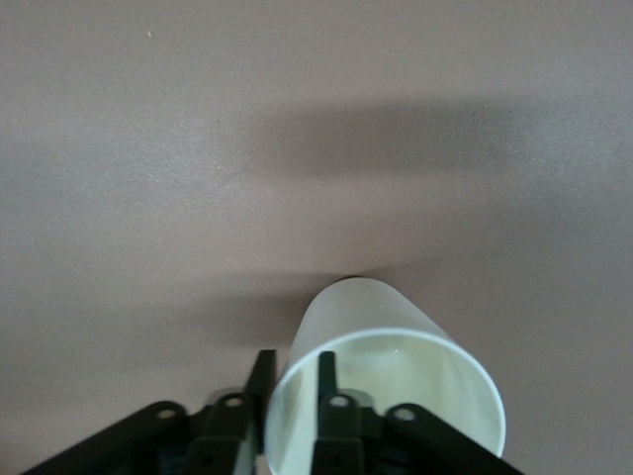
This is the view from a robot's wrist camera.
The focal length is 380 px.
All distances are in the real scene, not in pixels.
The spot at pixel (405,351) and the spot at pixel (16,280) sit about 0.203 meters from each other.
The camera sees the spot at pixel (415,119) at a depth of 0.180 meters.
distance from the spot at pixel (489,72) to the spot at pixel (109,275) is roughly 0.210 meters
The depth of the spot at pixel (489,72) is 0.176 meters.
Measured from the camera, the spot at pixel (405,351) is 0.198 meters away.
